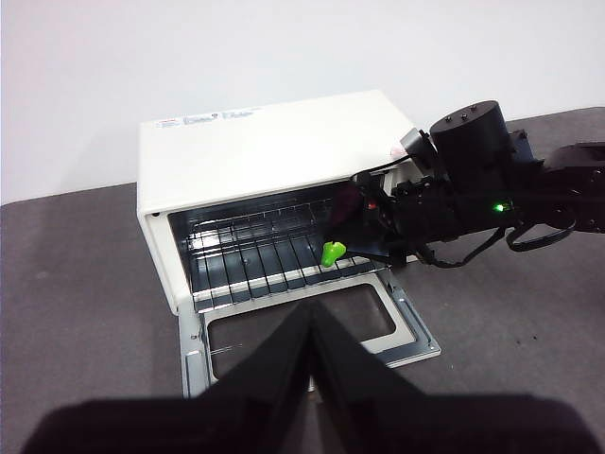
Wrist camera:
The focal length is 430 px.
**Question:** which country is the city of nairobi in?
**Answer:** kenya

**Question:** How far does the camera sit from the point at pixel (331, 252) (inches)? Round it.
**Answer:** 20

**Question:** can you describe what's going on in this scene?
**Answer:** a black robot arm is reaching in from the right toward a white toaster oven with its door folded down. its gripper is by a dark purple object with a bright green end, just in front of the wire rack. the oven sits on a dark grey surface with a plain pale wall behind it.

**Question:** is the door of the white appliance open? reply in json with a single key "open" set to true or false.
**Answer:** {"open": true}

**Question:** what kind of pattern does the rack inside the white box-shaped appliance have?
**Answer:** it's made of thin metal bars running in parallel lines with gaps between them.

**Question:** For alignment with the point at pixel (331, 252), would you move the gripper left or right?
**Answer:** right

